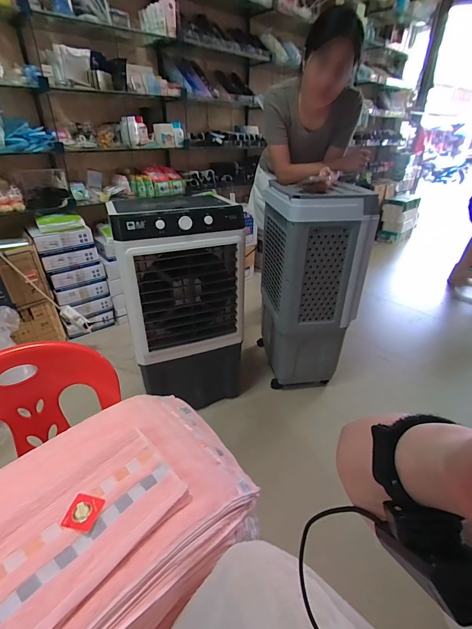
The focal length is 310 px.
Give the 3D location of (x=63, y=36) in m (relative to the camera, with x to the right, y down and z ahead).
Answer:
(-0.845, -1.365, 1.528)

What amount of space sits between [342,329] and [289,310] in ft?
0.819

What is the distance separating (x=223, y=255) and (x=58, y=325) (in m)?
1.092

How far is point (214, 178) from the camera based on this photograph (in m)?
2.123

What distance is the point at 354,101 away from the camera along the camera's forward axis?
1.153 m

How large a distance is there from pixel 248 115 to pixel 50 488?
2591 mm

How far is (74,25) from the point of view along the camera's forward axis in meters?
1.494

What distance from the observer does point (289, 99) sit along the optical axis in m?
1.175

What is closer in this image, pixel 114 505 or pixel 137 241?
pixel 114 505

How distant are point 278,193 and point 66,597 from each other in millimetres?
1223

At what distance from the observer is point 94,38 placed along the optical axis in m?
1.565

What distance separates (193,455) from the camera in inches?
25.33

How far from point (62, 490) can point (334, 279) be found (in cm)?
102.6

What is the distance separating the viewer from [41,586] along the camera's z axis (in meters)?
0.430

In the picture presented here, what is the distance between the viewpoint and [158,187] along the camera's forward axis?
1893 mm

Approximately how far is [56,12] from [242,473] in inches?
77.19

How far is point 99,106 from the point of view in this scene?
177.4cm

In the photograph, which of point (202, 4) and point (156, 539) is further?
point (202, 4)

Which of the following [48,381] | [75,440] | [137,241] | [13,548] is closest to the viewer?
[13,548]

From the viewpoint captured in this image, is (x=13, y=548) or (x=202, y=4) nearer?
(x=13, y=548)

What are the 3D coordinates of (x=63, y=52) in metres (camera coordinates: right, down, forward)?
(-0.776, -1.181, 1.402)

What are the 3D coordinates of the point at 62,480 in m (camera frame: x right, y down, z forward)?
(-0.296, 0.283, 0.531)

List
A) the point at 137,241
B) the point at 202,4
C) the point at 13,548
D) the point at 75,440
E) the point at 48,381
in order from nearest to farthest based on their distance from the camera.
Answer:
the point at 13,548, the point at 75,440, the point at 48,381, the point at 137,241, the point at 202,4
